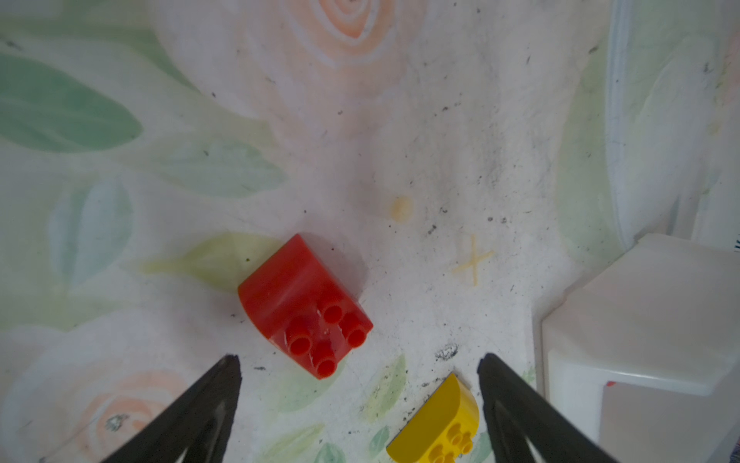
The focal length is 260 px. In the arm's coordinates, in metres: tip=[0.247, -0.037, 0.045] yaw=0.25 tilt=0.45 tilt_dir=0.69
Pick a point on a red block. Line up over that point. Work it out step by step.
Red block: pixel (301, 309)
Where the gripper would land: (343, 343)
Offset right in the image ≈ -0.015 m
Offset up in the image ≈ 0.018 m
Image right, in the arm's axes = (cos(yaw), sin(yaw)) = (cos(0.25), sin(0.25)) = (0.969, 0.247)
Image up, in the arm's axes = (-sin(yaw), cos(yaw)) = (-0.247, 0.969)
Move = offset right × image right + offset up × image up = -0.015 × (0.969, 0.247) + 0.018 × (-0.247, 0.969) = (-0.019, 0.014) m
Target = tip + move = (0.247, -0.037) + (-0.019, 0.014) = (0.228, -0.023) m
Distance to move = √((-0.019)² + 0.014²) = 0.024 m
Lined up to begin with (within 0.02 m)? 0.024 ≥ 0.02, so no
